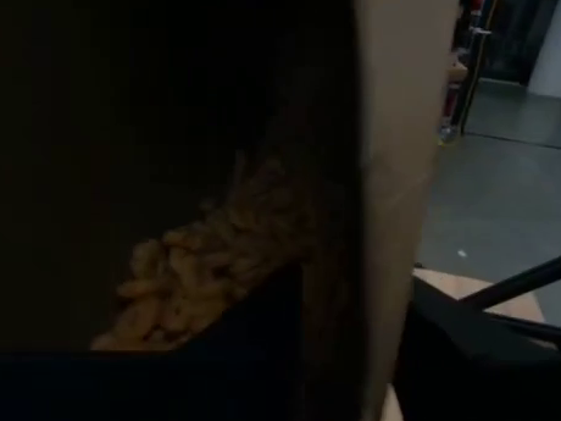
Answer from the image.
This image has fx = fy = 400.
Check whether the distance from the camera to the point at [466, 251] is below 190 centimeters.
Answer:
no
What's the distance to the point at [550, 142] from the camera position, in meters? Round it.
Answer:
I'd estimate 4.40 meters.
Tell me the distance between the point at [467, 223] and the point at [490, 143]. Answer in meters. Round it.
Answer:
Straight line: 2.11 meters.
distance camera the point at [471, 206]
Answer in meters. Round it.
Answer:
About 2.88 meters.
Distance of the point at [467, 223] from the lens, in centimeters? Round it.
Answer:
About 266 centimeters from the camera.
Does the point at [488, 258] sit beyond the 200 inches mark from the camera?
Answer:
no
